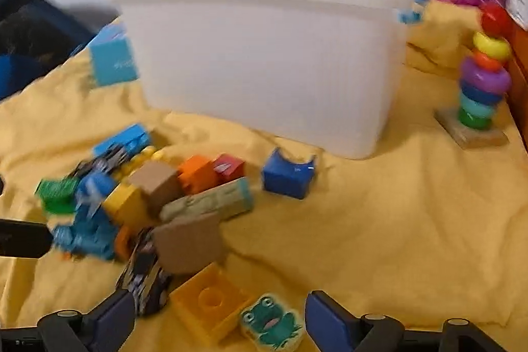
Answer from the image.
[INFO] object width the yellow brick seen at <210, 305>: 3.7 centimetres
